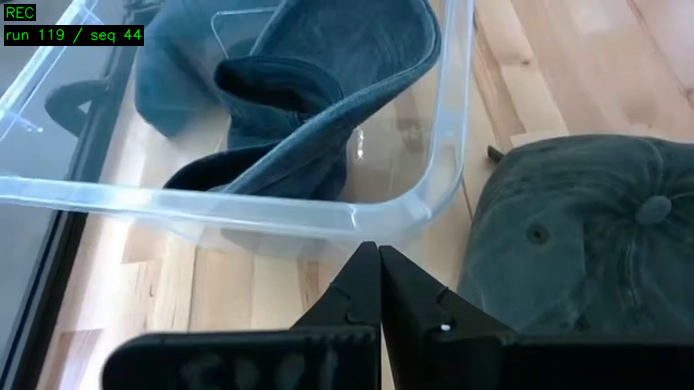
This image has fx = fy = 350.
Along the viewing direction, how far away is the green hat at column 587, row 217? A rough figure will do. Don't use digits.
Seventeen centimetres
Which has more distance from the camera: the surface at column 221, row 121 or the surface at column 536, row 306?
The surface at column 221, row 121
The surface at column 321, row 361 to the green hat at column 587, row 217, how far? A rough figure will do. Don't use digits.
Eighteen centimetres
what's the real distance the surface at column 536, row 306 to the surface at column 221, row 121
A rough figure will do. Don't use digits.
Thirty-two centimetres
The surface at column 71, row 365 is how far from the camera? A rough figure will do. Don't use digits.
Twenty-eight centimetres
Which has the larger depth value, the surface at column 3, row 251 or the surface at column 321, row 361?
The surface at column 3, row 251
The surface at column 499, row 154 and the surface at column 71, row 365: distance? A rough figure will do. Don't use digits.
Thirty-eight centimetres
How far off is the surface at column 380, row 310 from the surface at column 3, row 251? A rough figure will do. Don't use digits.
Forty centimetres
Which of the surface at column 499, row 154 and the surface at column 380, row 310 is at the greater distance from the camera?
The surface at column 499, row 154
